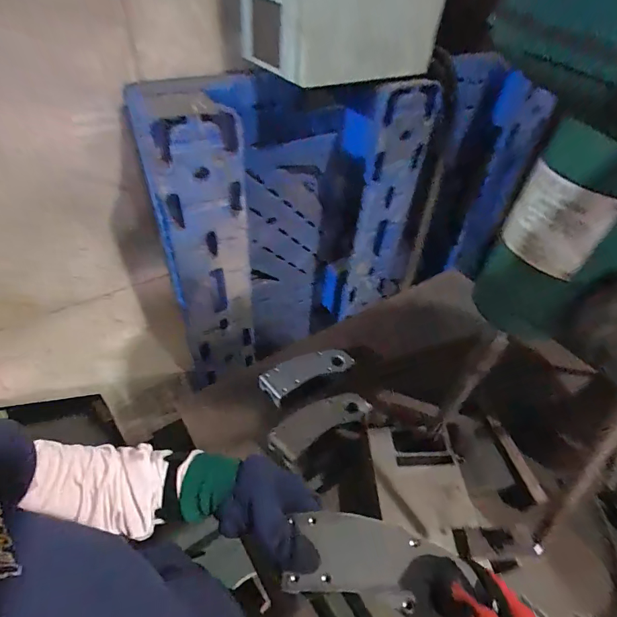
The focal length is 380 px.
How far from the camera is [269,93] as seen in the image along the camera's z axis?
661mm

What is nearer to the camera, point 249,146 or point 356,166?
point 249,146

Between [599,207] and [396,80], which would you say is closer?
[599,207]

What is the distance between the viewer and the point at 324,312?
1.151m

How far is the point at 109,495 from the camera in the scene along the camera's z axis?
356 mm

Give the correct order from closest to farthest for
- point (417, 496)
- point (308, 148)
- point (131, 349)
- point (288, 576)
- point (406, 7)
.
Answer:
point (288, 576), point (417, 496), point (406, 7), point (308, 148), point (131, 349)

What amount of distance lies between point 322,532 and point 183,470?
0.480 feet

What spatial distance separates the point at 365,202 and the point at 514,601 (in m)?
0.758

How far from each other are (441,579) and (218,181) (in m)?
0.598

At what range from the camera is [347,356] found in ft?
2.480

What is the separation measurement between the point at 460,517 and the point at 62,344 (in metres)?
0.875

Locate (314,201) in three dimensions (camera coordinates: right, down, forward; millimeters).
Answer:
(15, -259, 907)

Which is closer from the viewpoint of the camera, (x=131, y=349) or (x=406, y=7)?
(x=406, y=7)

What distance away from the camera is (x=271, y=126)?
0.718m

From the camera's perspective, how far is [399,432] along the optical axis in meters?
0.534

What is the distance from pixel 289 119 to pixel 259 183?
145 mm

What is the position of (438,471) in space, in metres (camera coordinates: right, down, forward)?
(0.174, 0.218, 0.502)

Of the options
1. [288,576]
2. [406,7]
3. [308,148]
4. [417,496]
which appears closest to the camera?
[288,576]

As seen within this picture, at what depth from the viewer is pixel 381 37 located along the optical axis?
0.712 m

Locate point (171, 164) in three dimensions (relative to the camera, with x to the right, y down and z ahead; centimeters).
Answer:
(-20.7, -21.7, 56.5)

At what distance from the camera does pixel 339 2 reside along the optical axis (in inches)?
22.87

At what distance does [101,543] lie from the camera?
0.249 metres

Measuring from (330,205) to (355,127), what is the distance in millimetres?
194
